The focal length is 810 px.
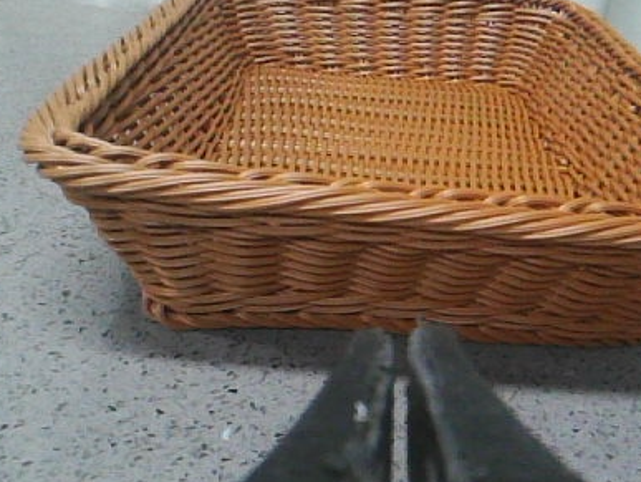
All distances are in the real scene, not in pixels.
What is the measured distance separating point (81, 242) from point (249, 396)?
0.110m

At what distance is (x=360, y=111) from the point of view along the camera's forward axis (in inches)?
17.52

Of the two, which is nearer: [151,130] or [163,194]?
[163,194]

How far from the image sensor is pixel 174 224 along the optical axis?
9.16 inches

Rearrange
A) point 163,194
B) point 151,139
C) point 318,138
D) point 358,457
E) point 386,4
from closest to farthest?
point 358,457 < point 163,194 < point 151,139 < point 318,138 < point 386,4

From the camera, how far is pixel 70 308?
0.281 metres

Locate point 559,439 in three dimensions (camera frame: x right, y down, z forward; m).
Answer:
(0.070, 0.058, 0.238)

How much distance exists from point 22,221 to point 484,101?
0.879ft

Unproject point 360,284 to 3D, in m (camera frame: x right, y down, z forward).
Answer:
(0.012, 0.013, 0.254)

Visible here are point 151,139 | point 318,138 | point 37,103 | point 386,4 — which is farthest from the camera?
point 386,4

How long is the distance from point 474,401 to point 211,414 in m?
0.161

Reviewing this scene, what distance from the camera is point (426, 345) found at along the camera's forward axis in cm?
10.4

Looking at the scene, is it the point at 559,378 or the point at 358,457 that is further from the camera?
the point at 559,378

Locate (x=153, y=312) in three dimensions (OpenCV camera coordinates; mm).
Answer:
(-54, 23, 273)

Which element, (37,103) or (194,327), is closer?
(194,327)

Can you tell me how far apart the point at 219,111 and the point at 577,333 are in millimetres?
218

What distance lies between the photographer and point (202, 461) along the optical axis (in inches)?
8.78

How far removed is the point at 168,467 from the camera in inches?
8.66

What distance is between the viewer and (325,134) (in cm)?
40.8

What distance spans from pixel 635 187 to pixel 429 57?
0.215 metres

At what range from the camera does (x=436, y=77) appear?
513mm

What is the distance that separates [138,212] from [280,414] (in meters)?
0.070

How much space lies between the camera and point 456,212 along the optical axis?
0.704 ft
